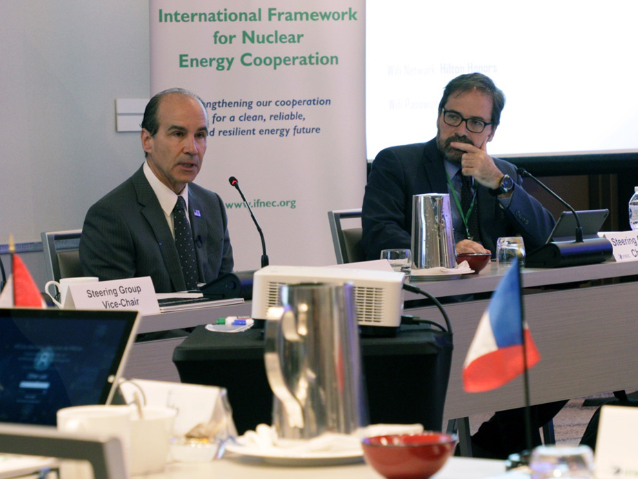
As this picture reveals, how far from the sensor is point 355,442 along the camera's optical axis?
2197 mm

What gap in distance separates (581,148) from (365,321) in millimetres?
6674

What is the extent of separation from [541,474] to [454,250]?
13.1 ft

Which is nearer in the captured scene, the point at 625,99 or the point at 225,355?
the point at 225,355

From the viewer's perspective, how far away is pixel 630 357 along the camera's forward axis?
600 centimetres

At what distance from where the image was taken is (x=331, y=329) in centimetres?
225

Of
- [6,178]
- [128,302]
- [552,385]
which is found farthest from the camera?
[6,178]

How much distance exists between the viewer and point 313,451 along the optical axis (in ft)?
7.15

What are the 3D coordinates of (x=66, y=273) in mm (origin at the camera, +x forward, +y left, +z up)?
(5974, 804, -109)

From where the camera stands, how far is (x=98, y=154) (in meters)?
9.16

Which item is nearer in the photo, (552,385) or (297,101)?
(552,385)

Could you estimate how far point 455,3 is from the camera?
9.40 metres

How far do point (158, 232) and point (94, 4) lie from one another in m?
3.38

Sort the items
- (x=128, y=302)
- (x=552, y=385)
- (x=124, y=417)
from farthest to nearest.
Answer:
(x=552, y=385) > (x=128, y=302) > (x=124, y=417)

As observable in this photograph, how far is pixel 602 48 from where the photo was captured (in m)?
9.70

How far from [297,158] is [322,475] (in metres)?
6.59

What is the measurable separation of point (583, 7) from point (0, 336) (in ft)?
25.2

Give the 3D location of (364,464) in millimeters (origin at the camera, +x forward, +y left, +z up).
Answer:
(2170, -52, -259)

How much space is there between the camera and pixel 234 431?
2387mm

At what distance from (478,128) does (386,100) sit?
220 centimetres

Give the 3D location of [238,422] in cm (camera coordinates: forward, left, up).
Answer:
(317, 14, -31)

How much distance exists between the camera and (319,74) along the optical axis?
866 cm

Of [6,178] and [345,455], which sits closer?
[345,455]
